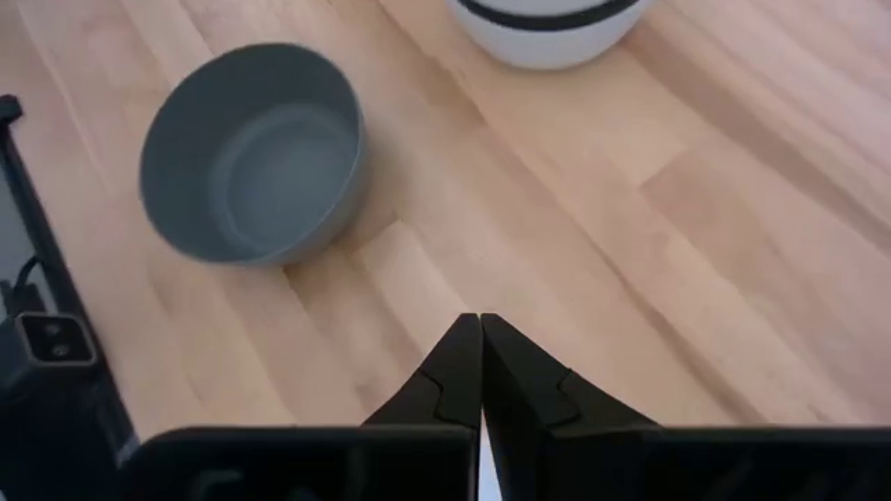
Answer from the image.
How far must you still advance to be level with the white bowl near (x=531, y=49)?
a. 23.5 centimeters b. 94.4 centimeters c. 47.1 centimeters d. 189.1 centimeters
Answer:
a
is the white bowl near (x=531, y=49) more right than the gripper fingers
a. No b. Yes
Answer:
b
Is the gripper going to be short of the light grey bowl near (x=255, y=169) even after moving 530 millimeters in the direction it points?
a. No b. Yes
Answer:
a
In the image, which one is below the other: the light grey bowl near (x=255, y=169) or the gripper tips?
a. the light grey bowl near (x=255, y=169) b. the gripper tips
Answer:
b
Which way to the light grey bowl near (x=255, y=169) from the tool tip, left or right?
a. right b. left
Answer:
b
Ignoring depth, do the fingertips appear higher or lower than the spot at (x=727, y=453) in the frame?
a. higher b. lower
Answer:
a
